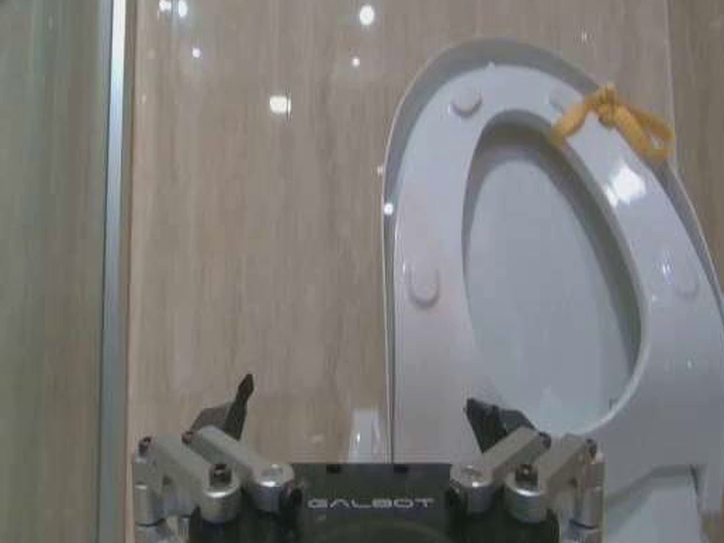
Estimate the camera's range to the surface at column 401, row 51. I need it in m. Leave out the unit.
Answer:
0.903
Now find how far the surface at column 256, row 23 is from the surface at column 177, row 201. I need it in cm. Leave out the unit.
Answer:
30.5
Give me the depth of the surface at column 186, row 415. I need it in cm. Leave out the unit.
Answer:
73.9
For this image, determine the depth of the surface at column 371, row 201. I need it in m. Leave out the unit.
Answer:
0.842
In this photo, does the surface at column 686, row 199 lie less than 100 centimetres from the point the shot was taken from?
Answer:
yes
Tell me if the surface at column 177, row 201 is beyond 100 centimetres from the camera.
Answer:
no
